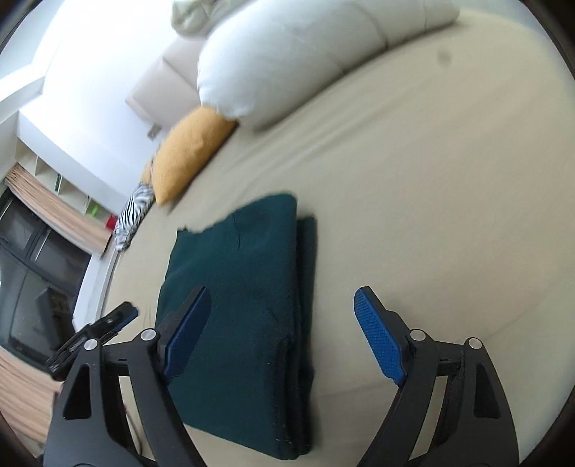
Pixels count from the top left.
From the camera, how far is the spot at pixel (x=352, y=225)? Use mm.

190 millimeters.

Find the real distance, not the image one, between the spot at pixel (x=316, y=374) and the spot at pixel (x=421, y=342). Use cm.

My estimate is 10.8 centimeters.

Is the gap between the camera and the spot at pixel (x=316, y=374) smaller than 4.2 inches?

no

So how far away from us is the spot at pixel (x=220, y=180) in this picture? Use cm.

Depth: 42.4 centimeters.

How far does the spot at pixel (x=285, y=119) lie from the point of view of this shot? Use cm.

About 37.5 centimeters from the camera.

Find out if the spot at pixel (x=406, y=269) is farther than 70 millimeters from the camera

yes

